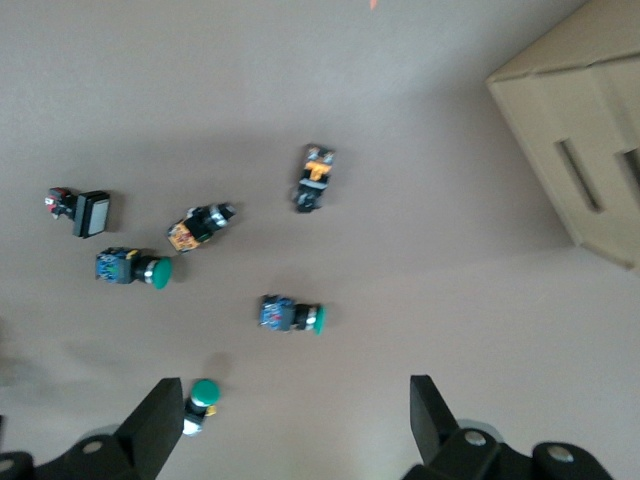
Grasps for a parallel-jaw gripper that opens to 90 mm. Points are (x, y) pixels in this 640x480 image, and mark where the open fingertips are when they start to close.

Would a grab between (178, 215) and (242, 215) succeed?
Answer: No

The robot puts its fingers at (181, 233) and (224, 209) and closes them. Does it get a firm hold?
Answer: No

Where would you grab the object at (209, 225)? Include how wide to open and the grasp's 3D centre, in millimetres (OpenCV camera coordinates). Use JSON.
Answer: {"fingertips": [[184, 202], [220, 239]], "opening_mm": 60, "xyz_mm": [-141, -24, 457]}

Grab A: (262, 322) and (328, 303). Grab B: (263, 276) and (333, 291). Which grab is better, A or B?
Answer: A

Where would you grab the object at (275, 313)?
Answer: [[257, 317], [327, 321]]

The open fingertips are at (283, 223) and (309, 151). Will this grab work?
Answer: No

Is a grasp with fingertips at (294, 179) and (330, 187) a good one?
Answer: Yes

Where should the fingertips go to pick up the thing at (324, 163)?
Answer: [[292, 173], [334, 186]]

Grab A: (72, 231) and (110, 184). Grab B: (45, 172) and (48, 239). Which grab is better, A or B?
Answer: A

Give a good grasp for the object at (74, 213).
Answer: [[43, 195], [113, 217]]

